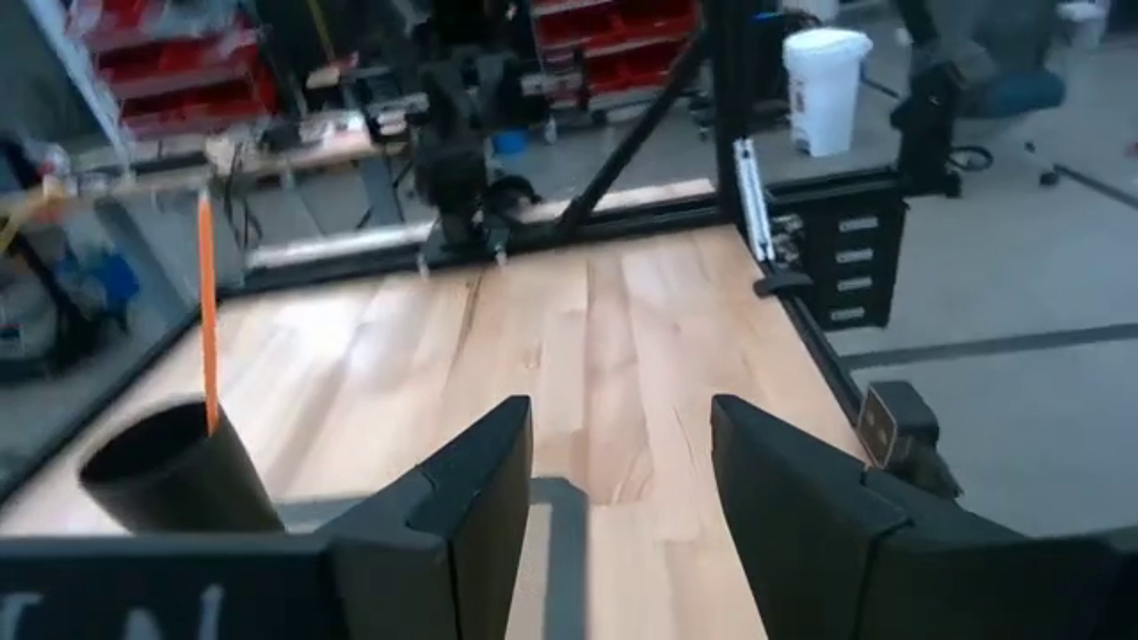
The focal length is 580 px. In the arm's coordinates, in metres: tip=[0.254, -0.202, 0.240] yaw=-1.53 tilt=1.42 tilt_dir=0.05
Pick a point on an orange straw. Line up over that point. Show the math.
Orange straw: pixel (207, 290)
Where the gripper would land: below the picture
Gap right in the picture ≈ -0.216 m
Gap up in the picture ≈ 0.196 m
Picture right, in the arm's axes = (cos(yaw), sin(yaw)) = (cos(-1.53), sin(-1.53)) = (0.041, -0.999)
Picture up, in the arm's axes = (-sin(yaw), cos(yaw)) = (0.999, 0.041)
Move = gap right × picture right + gap up × picture up = -0.216 × (0.041, -0.999) + 0.196 × (0.999, 0.041) = (0.187, 0.224) m
New position = tip + move = (0.254, -0.202) + (0.187, 0.224) = (0.441, 0.022) m
Length of the move = √(0.187² + 0.224²) = 0.292 m
Already lined up (within 0.02 m)? 0.292 ≥ 0.02, so no
